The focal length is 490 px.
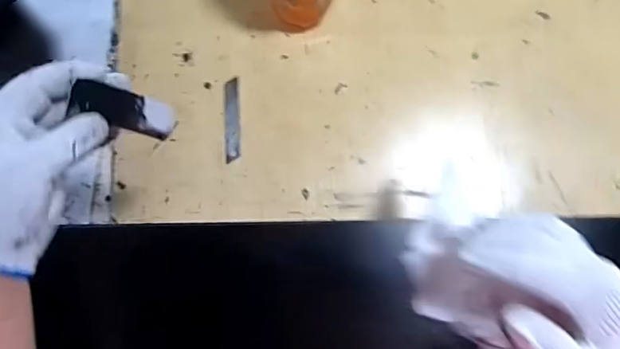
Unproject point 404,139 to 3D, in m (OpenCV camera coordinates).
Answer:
(0.106, -0.040, 0.544)

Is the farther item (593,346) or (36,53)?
(36,53)

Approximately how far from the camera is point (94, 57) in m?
0.58

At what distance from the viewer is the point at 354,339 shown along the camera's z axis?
0.58 metres

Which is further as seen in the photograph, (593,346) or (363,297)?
(363,297)

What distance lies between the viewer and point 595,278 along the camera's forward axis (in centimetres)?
29.0

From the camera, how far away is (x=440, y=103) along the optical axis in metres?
0.55

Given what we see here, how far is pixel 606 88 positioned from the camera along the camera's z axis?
0.54m

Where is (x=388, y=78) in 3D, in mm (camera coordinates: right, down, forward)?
(89, -109, 552)

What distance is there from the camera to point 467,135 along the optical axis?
21.24 inches

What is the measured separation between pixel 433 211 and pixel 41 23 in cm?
50.5

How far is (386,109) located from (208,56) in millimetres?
214

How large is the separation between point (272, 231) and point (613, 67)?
0.42 meters

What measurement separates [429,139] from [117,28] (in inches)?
15.27

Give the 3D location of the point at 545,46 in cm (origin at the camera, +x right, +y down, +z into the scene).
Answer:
(26.8, -14.5, 55.3)

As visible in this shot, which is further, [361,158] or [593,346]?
[361,158]

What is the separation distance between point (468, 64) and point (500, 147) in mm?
102

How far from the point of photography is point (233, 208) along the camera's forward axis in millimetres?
538

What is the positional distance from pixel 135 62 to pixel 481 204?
42.2 centimetres

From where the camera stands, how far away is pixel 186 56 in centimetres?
56.4

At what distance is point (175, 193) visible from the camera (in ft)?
1.77
